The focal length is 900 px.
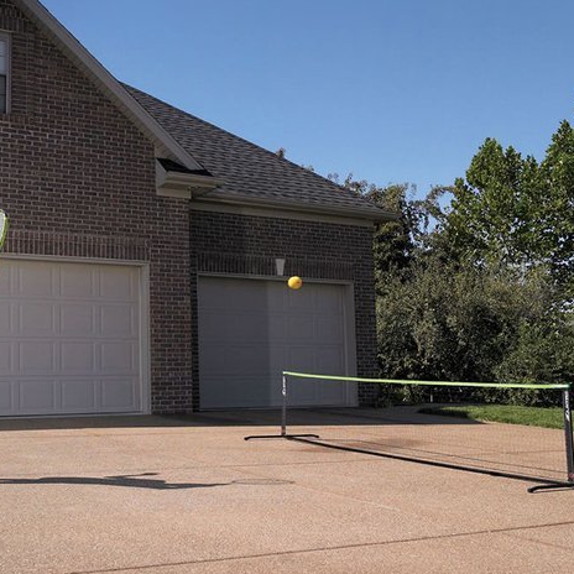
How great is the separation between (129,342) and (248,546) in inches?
401

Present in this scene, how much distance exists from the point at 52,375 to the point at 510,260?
2217cm

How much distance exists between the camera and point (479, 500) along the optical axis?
748 centimetres

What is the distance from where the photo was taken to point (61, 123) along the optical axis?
1479 centimetres

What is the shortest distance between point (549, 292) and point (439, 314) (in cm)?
315

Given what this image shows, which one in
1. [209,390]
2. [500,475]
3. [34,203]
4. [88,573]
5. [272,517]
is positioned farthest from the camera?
[209,390]

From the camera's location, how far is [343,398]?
1871 centimetres

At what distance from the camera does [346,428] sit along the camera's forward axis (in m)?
13.6

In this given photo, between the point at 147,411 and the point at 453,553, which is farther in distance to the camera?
the point at 147,411

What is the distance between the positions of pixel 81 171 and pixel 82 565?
35.2ft

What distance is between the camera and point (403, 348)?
2304cm

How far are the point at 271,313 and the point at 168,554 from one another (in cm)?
1252

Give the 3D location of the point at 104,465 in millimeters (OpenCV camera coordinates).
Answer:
(-1828, 1789, 8991)

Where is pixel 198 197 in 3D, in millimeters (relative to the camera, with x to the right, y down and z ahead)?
(-1645, -1668, 16571)

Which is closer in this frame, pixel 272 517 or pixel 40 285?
pixel 272 517

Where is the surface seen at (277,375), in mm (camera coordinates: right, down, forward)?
(-186, 1744, 17760)

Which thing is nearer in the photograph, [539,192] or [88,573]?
[88,573]

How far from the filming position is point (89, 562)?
5.04 meters

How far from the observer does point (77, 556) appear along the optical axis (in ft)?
17.0

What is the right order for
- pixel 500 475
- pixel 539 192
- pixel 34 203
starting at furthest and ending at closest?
pixel 539 192 > pixel 34 203 > pixel 500 475

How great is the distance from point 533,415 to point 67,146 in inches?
357

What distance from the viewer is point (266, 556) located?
5.32 m

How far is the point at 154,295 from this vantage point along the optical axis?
15.4 metres
